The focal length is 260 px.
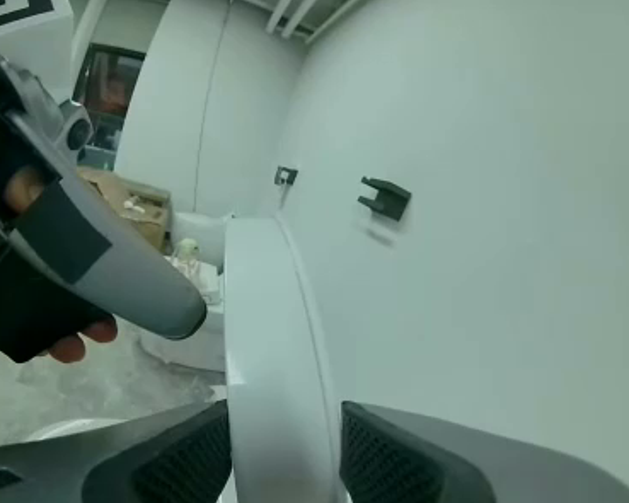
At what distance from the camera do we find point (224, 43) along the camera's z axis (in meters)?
2.25

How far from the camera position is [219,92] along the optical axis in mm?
2399

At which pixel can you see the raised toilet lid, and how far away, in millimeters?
(275, 360), 92 millimeters

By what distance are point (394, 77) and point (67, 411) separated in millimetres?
1917

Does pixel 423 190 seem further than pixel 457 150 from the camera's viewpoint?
Yes

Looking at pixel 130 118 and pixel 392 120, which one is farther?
pixel 130 118

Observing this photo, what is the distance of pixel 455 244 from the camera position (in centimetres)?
63.0

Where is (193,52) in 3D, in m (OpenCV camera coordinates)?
(-1.178, -2.094, 2.160)

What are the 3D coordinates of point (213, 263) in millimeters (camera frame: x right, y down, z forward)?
(-896, 97, 2187)

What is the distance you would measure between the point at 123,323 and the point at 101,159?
2274 mm

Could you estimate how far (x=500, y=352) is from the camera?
45.4cm

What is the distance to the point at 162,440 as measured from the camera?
5.2cm

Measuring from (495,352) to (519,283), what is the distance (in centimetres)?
14.9

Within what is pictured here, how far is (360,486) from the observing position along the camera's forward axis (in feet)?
0.24

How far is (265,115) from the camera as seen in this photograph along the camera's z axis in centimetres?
263.3

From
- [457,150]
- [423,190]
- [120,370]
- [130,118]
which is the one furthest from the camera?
[130,118]

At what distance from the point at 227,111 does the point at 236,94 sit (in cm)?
20.5

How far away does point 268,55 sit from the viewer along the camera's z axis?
96.19 inches
